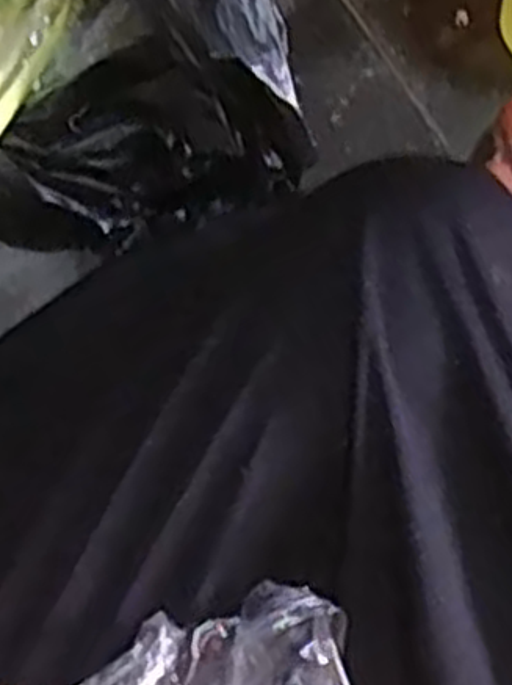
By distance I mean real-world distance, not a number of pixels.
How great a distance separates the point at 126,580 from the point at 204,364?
7.6 centimetres

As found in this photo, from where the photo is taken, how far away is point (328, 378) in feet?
1.194

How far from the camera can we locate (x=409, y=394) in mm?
361

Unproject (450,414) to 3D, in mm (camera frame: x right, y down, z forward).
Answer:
(65, 24, 361)

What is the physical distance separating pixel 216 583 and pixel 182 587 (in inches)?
0.46

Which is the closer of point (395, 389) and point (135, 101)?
point (395, 389)

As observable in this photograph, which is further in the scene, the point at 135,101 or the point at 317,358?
the point at 135,101

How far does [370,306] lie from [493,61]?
0.314m

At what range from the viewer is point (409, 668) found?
35.4cm

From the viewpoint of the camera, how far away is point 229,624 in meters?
0.362

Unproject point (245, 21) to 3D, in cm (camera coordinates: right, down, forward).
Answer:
(-0.6, -15.8, 51.1)

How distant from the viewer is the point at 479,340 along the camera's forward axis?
0.369 metres

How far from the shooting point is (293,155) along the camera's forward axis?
54.5cm

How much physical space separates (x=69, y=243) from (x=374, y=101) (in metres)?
0.194

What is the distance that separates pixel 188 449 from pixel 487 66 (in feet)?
1.156

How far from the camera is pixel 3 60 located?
0.538 metres

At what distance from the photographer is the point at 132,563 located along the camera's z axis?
37.6 cm

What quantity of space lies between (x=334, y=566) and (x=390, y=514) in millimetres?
25

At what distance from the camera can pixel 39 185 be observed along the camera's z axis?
0.547m

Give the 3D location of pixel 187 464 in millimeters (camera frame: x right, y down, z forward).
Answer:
(-23, 41, 376)
